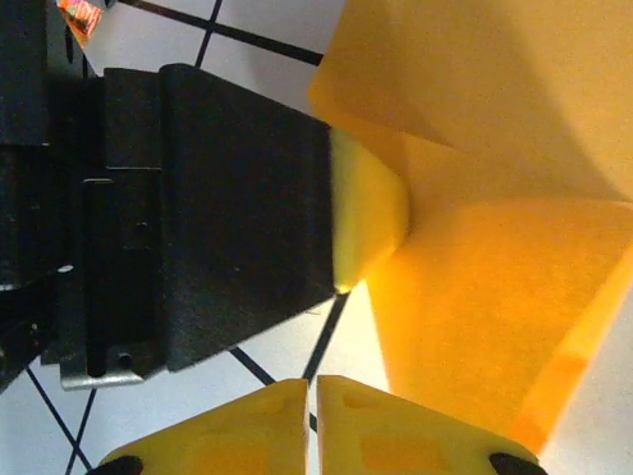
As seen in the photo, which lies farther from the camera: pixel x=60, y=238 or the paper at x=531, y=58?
paper at x=531, y=58
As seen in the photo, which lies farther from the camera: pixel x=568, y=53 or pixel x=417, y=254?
pixel x=417, y=254
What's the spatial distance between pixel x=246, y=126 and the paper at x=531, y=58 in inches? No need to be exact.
3
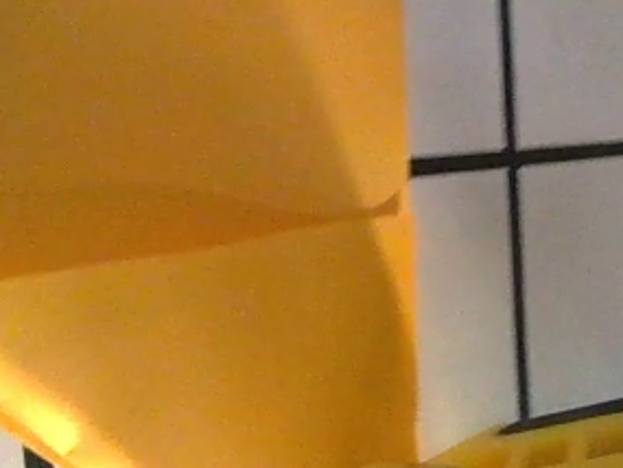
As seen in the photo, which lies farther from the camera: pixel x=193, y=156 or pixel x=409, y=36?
pixel x=409, y=36
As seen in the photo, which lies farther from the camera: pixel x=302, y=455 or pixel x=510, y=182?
pixel x=510, y=182
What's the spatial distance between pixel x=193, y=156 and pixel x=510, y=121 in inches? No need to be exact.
3
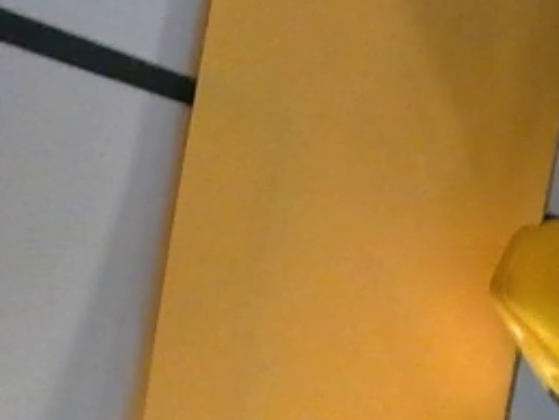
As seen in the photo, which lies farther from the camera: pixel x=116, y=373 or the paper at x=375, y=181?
paper at x=375, y=181
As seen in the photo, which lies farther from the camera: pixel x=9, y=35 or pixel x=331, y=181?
pixel x=331, y=181
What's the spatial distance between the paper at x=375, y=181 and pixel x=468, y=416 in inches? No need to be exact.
3
